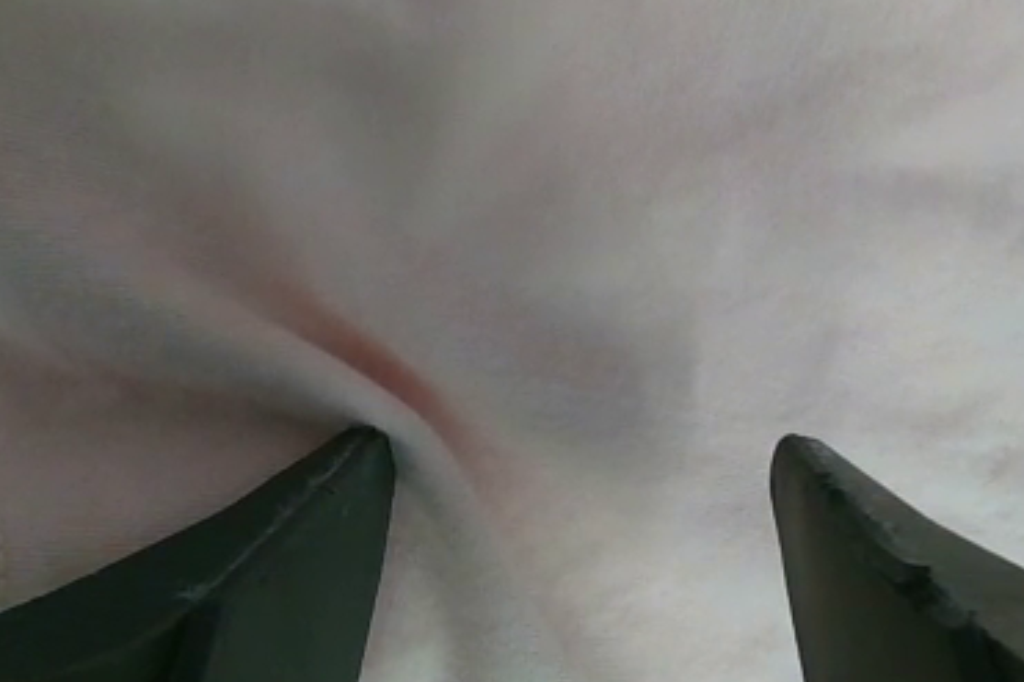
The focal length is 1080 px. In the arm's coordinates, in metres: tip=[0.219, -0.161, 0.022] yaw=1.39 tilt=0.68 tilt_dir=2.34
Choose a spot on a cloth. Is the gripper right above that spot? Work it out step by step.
Cloth: at (594, 78)
Spot straight below the gripper: (537, 431)
Error right in the image ≈ 0.009 m
Error up in the image ≈ 0.052 m
Image right, in the arm's axes = (cos(yaw), sin(yaw)) = (cos(1.39), sin(1.39)) = (0.180, 0.984)
Image up, in the arm's axes = (-sin(yaw), cos(yaw)) = (-0.984, 0.180)
Move = error right × image right + error up × image up = 0.009 × (0.180, 0.984) + 0.052 × (-0.984, 0.180) = (-0.050, 0.018) m
Target = tip + move = (0.219, -0.161) + (-0.050, 0.018) = (0.169, -0.143) m
Distance to move = √((-0.050)² + 0.018²) = 0.053 m
Lined up (within 0.02 m)? 0.053 ≥ 0.02, so no
